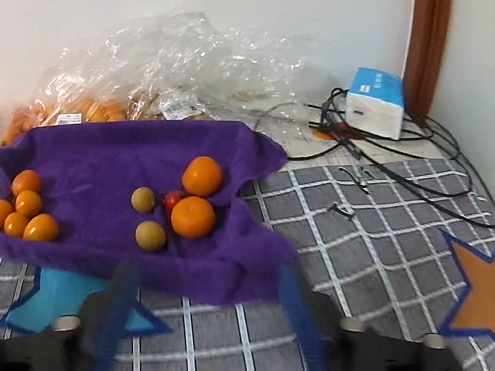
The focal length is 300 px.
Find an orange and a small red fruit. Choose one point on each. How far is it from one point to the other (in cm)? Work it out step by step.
Orange: pixel (192, 213), depth ~ 26.4 cm
Small red fruit: pixel (173, 196), depth ~ 29.4 cm
Gap across the image ~ 2.5 cm
Depth gap = 29.4 - 26.4 = 3.0 cm
Total distance = sqrt(gap across the image**2 + depth gap**2) = sqrt(2.5**2 + 3.0**2) = 3.9 cm
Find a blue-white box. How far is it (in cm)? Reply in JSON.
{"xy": [375, 97], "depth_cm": 35.9}
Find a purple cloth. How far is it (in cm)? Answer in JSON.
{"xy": [90, 169], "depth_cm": 36.4}
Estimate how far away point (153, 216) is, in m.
0.299
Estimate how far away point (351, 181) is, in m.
0.318
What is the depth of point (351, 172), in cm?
32.9
